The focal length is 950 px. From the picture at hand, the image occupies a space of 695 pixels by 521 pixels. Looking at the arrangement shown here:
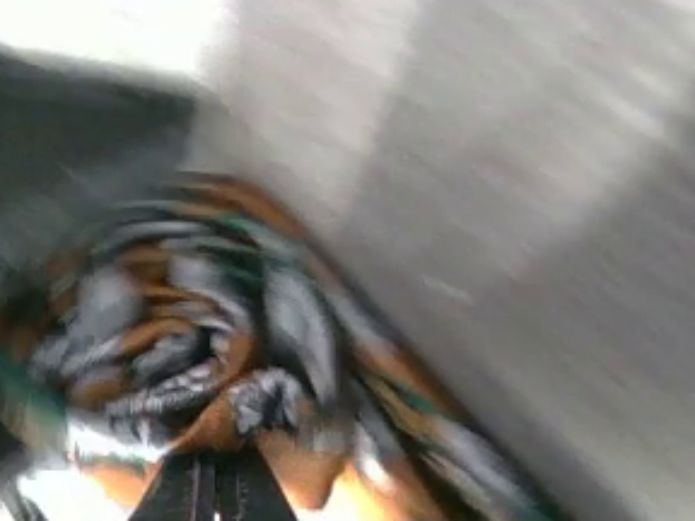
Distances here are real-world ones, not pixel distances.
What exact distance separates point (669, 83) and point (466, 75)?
0.02m

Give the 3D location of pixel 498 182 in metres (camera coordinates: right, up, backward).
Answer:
(0.015, 0.008, -0.100)

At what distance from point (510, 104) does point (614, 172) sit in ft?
0.04

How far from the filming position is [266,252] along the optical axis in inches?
5.52

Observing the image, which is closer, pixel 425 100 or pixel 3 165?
pixel 425 100

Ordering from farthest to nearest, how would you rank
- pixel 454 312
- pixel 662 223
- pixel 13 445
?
pixel 13 445, pixel 454 312, pixel 662 223

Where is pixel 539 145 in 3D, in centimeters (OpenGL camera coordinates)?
(1.8, 1.1, -9.3)

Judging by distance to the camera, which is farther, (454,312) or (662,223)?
(454,312)

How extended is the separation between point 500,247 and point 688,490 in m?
0.03

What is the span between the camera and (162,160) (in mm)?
130

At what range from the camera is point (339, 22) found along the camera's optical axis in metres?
0.11

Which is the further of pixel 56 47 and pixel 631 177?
pixel 56 47

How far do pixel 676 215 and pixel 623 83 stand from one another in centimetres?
1.2

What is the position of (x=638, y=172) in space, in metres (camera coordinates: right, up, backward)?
(0.025, 0.007, -0.085)

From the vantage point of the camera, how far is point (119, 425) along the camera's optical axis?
0.13 m

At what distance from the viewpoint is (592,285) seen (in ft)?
0.32

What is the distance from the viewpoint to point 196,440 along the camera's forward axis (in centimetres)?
13.1

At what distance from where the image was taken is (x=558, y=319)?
103 millimetres

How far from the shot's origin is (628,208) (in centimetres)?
8.8

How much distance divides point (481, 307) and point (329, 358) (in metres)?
0.03

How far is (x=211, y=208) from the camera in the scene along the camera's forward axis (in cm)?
14.5

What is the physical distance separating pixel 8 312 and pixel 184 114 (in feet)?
0.15

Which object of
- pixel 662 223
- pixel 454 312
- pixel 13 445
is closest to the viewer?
pixel 662 223
